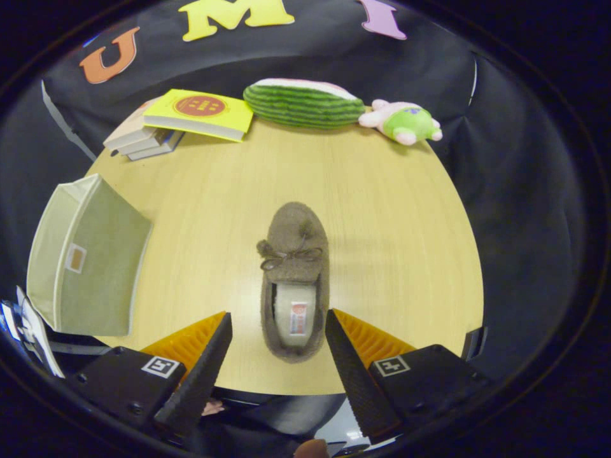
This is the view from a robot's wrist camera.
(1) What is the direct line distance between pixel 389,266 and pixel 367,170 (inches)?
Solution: 8.7 inches
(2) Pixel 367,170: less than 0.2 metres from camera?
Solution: no
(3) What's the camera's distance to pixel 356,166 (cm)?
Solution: 39.2 centimetres
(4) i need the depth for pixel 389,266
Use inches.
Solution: 11.3 inches
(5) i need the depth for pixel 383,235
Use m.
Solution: 0.313 metres
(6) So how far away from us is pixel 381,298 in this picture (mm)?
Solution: 263 millimetres
